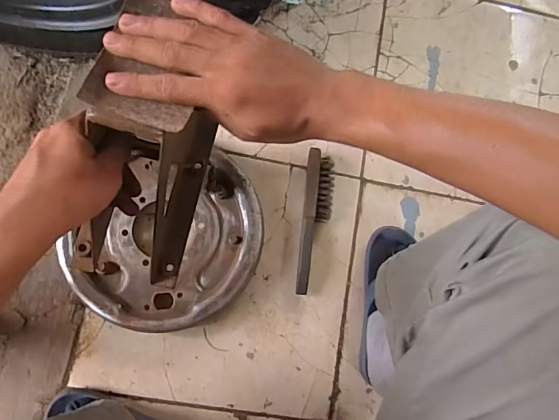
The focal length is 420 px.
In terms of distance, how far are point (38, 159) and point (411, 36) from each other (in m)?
0.702

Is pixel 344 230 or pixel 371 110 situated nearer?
pixel 371 110

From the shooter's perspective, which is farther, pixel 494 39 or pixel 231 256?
pixel 494 39

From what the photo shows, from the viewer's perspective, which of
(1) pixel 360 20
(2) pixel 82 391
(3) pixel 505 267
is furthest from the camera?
(1) pixel 360 20

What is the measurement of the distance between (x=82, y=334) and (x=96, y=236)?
0.332 meters

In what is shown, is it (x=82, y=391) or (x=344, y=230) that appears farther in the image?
(x=344, y=230)

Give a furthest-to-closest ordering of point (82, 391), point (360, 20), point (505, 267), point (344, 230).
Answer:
point (360, 20), point (344, 230), point (82, 391), point (505, 267)

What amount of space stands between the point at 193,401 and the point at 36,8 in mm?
602

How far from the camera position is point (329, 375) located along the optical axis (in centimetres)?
66.2

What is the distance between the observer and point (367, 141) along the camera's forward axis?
30.2cm

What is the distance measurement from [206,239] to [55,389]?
1.021 feet

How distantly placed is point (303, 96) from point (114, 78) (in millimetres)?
132

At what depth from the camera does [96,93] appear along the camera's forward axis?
11.76 inches

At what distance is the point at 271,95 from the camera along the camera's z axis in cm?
29.6

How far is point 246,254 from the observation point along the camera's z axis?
0.640 metres

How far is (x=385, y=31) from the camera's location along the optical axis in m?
0.782

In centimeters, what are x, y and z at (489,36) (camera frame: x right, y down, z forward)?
(40.4, -33.0, 80.9)

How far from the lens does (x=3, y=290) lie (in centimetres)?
25.4

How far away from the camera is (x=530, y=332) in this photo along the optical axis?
27.3 cm

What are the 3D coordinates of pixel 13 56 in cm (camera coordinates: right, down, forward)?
(-44.5, -25.4, 71.8)

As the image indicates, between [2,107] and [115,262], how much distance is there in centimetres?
32.5

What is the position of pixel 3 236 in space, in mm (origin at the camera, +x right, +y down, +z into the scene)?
(-169, 16, 258)

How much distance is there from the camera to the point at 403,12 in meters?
0.790
